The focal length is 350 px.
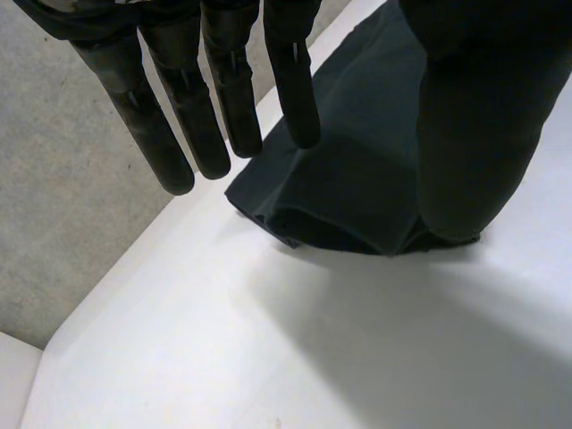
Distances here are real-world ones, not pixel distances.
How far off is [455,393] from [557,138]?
0.488ft

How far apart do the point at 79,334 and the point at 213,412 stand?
40.8 cm

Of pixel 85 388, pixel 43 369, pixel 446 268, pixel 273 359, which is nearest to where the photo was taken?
pixel 446 268

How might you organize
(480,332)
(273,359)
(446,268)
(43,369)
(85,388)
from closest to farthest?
(480,332) → (446,268) → (273,359) → (85,388) → (43,369)

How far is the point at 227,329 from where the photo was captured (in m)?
0.266

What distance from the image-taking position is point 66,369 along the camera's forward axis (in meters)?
0.463

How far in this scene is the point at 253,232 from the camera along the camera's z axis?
0.345m

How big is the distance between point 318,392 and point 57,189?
0.609 metres

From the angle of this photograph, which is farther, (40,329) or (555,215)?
(40,329)

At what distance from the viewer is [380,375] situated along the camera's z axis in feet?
0.534

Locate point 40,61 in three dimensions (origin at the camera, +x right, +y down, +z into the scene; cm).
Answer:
(-39.4, -25.0, 55.6)

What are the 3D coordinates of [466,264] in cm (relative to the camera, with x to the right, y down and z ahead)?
(8.9, 2.3, 17.2)

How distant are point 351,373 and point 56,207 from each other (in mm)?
622

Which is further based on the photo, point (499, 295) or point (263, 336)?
point (263, 336)

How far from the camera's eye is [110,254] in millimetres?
663

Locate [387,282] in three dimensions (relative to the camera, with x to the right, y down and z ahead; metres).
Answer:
(0.056, 0.037, 0.196)

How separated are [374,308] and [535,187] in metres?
0.103

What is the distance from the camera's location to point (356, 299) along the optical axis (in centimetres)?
20.3

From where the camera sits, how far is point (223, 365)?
24.2 centimetres

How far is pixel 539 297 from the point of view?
0.143 meters

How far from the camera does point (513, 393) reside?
0.417ft

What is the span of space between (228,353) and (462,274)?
163mm
